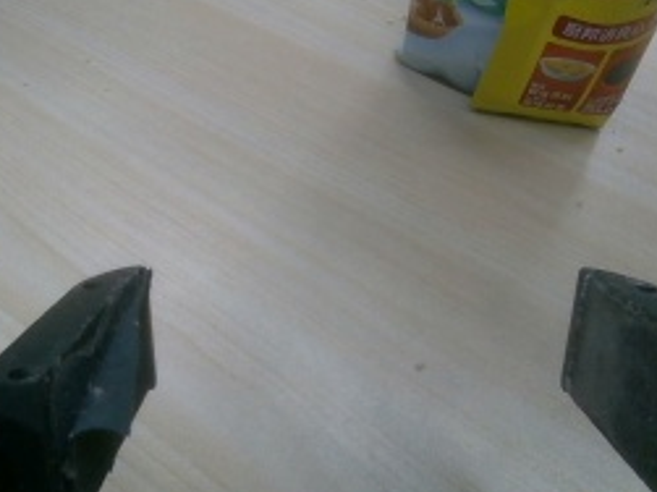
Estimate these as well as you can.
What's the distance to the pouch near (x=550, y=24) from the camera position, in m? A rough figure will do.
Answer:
Its depth is about 0.16 meters.
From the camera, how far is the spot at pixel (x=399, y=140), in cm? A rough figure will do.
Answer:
Its depth is about 19 centimeters.
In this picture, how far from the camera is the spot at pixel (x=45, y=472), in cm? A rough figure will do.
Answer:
Around 6 centimeters.
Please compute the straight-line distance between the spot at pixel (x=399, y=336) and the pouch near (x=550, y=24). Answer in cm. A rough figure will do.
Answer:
It comes to 10 centimeters.
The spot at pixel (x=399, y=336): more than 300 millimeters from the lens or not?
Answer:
Nope.
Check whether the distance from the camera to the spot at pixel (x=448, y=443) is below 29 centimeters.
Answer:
Yep.
